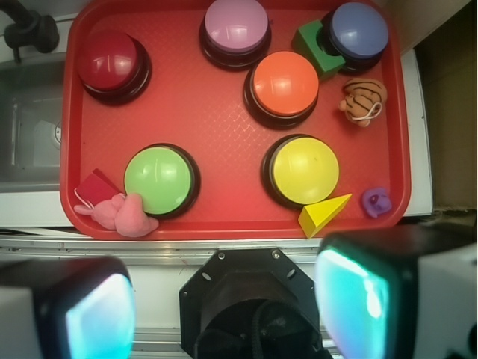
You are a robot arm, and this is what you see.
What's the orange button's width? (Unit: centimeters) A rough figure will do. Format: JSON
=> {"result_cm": 8}
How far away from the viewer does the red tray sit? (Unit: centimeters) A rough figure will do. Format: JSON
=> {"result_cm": 30}
